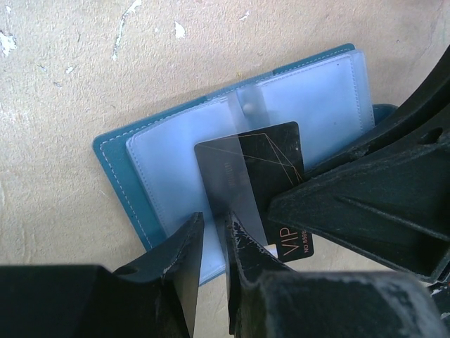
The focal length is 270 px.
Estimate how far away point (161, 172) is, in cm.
13.6
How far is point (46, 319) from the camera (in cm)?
2.9
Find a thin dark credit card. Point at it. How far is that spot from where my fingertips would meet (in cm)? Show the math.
Where the fingertips would meet: pixel (213, 217), depth ≈ 14.8 cm
Thin dark credit card: pixel (250, 167), depth ≈ 14.6 cm
Forward = object depth - fingertip depth = 14.6 - 14.8 = -0.2 cm
Right of the fingertips ≈ 2.0 cm
Down from the fingertips ≈ -2.7 cm
Straight-line distance = √(forward² + right² + down²) = √((-0.2)² + 2.0² + (-2.7)²) = 3.4 cm
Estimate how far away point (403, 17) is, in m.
0.185
